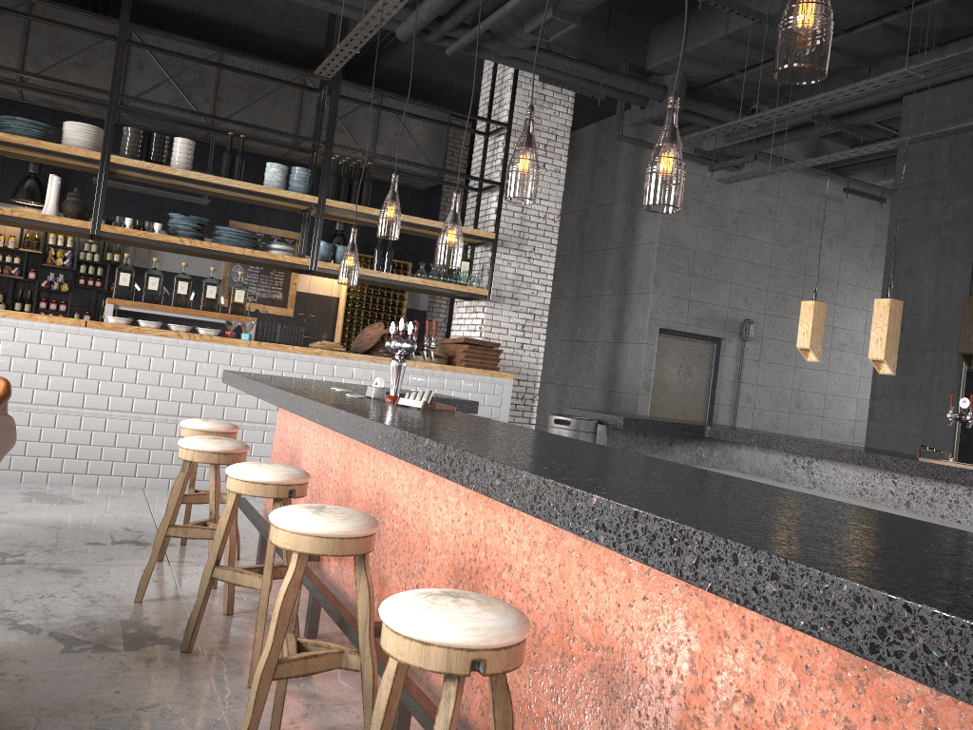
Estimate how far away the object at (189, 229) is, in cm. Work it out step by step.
Endpoints: (167, 229), (205, 232)
True size ~ 35.5 cm
Size in the image = sqrt((205 - 167)**2 + (232 - 229)**2) = 38 px
Focal length ~ 840 px
Depth = focal length * true size / size in the image = 840 * 35.5 / 38 = 784.7 cm
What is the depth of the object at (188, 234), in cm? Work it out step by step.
Endpoints: (167, 230), (205, 236)
True size ~ 35.5 cm
Size in the image = sqrt((205 - 167)**2 + (236 - 230)**2) = 38 px
Depth = focal length * true size / size in the image = 840 * 35.5 / 38 = 784.7 cm
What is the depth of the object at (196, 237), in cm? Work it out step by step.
Endpoints: (169, 235), (204, 237)
True size ~ 31.8 cm
Size in the image = sqrt((204 - 169)**2 + (237 - 235)**2) = 35 px
Depth = focal length * true size / size in the image = 840 * 31.8 / 35 = 763.2 cm
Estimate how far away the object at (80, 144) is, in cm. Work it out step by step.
Endpoints: (62, 143), (103, 143)
True size ~ 36.1 cm
Size in the image = 103 - 62 = 41 px
Depth = focal length * true size / size in the image = 840 * 36.1 / 41 = 739.6 cm
